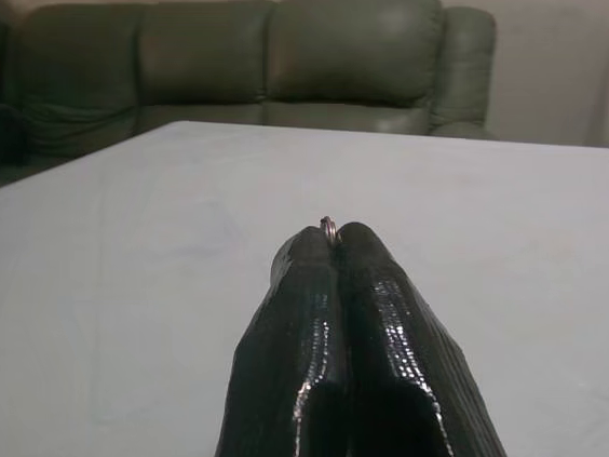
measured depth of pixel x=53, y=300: 10.6 in
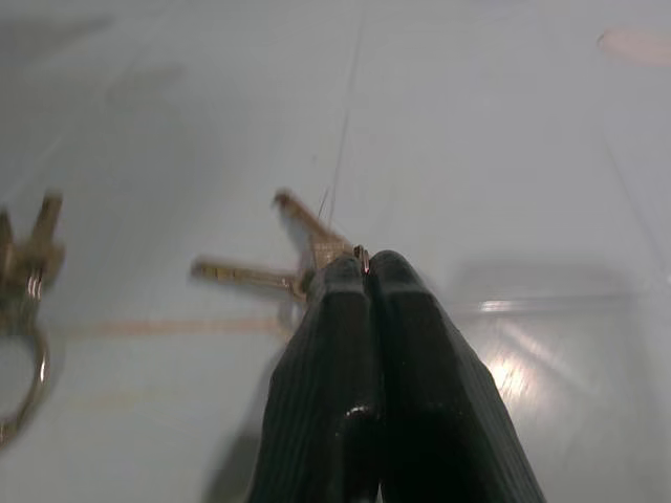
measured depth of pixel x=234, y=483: 3.4 in
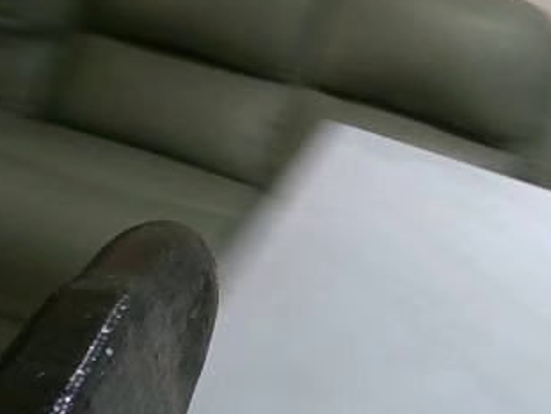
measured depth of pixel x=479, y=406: 13.0 in
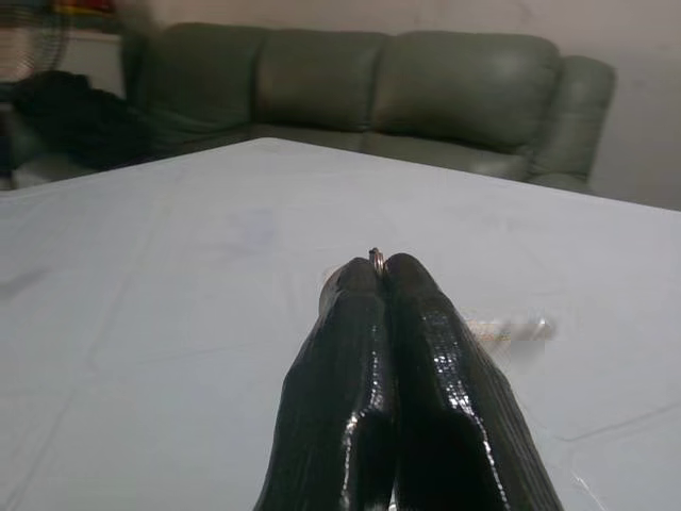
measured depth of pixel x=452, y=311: 2.8 in
